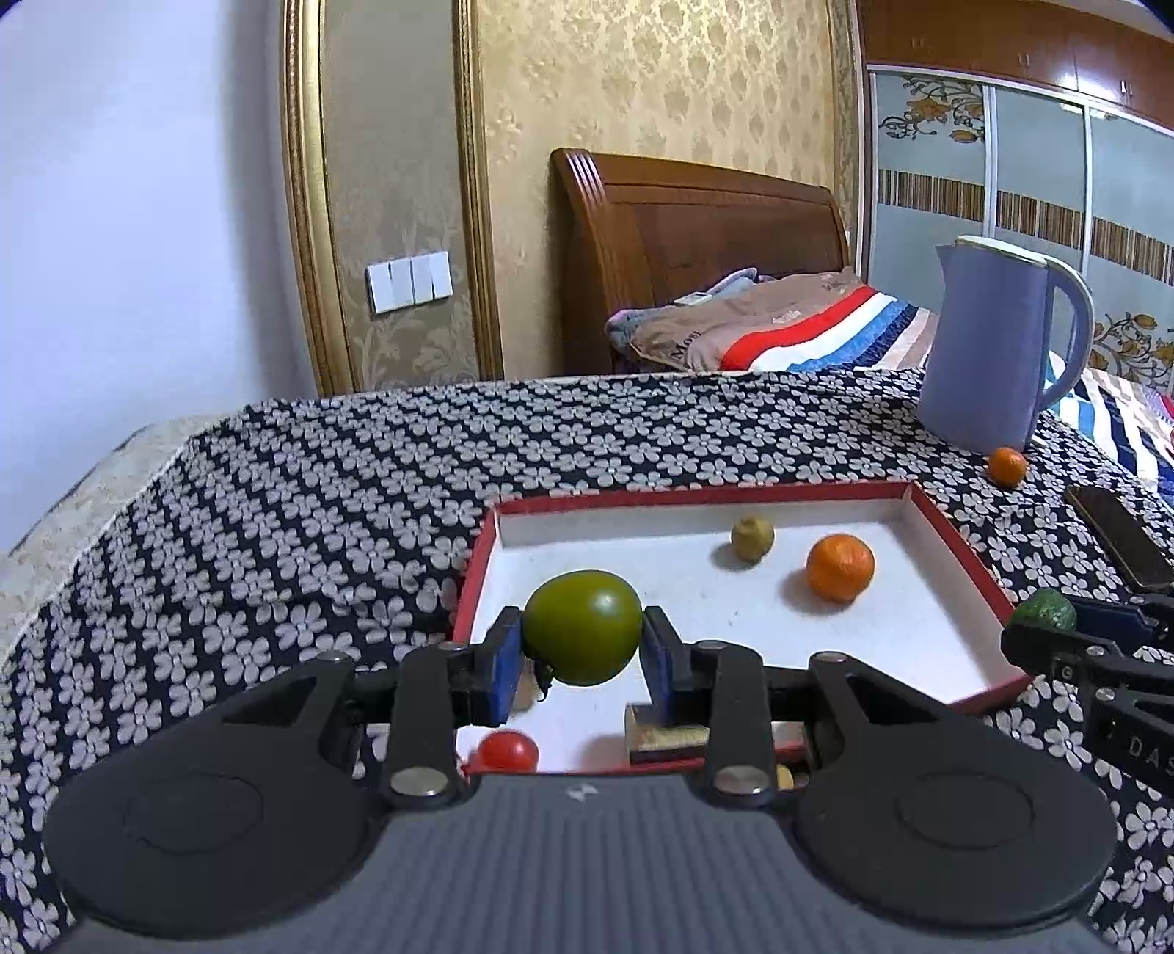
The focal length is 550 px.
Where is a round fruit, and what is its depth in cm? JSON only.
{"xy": [583, 628], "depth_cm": 13.6}
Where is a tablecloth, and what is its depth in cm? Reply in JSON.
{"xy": [308, 514], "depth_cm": 43.1}
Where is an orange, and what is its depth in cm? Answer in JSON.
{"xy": [840, 567], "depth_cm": 30.3}
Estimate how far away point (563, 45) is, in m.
1.017
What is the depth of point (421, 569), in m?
0.355
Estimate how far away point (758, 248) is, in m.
1.697
